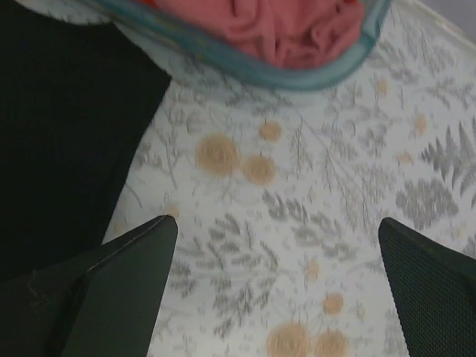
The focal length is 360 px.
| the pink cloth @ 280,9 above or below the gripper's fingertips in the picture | Above. |
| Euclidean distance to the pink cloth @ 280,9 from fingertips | 20.2 centimetres. |
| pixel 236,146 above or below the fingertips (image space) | Above. |
